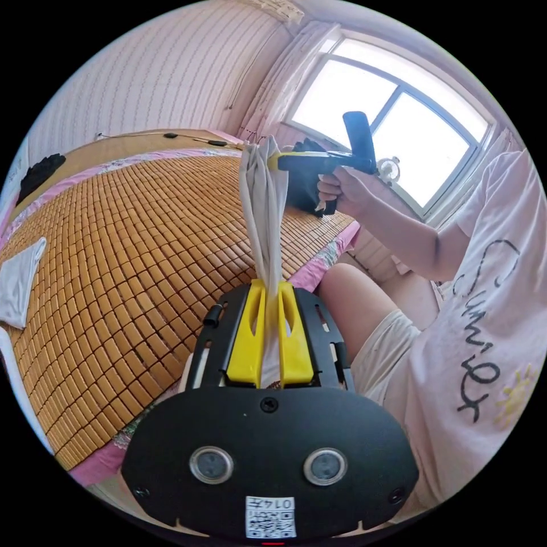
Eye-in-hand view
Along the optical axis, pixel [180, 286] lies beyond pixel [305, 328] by 0.188 meters.
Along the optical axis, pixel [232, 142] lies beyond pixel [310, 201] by 0.482 meters.
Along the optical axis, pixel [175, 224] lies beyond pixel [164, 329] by 0.131 meters.
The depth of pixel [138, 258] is 0.254 meters.
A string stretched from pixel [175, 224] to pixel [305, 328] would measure 0.415 meters.
